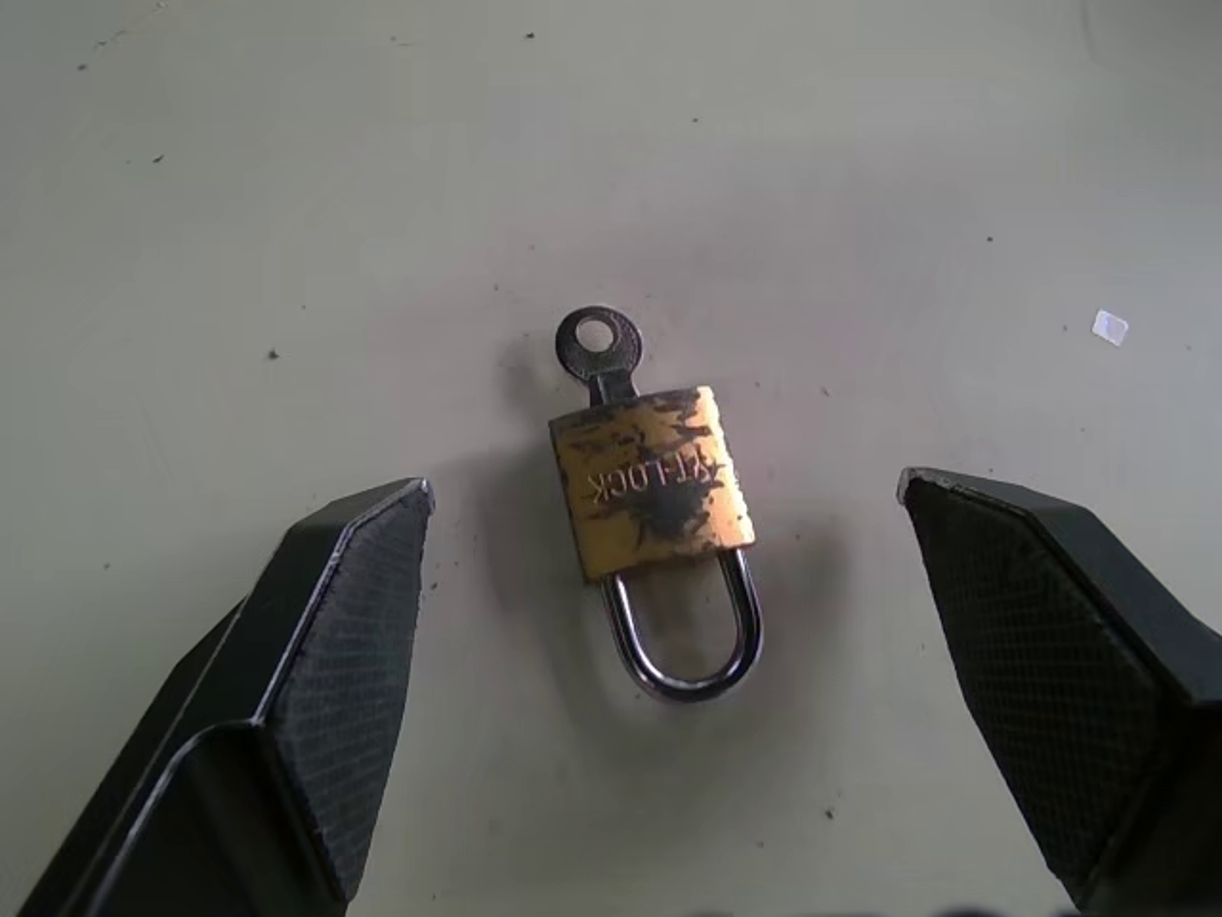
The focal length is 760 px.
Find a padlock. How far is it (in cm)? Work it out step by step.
Location: (646, 469)
Edges: (601, 306), (708, 699)
Span in pixels = sqrt((708 - 601)^2 + (699 - 306)^2) = 407 px
Real span ≈ 5.8 cm
Depth = focal length * real span / span in pixels = 760 * 5.8 / 407 = 10.8 cm
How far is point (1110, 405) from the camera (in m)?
0.121
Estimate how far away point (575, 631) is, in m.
0.104
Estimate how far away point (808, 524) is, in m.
0.110
